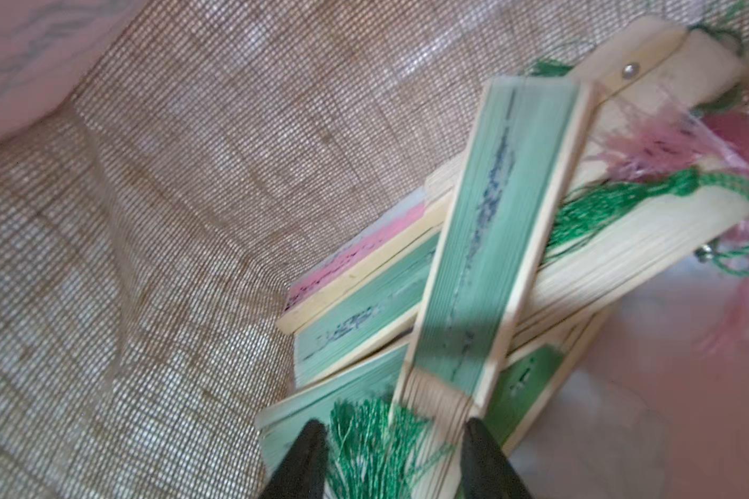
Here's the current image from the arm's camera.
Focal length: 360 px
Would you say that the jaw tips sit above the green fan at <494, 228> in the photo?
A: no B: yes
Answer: A
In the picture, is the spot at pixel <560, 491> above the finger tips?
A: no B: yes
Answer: A
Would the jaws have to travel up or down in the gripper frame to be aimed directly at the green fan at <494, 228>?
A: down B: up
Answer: B
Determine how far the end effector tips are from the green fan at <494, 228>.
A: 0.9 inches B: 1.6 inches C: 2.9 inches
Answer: C
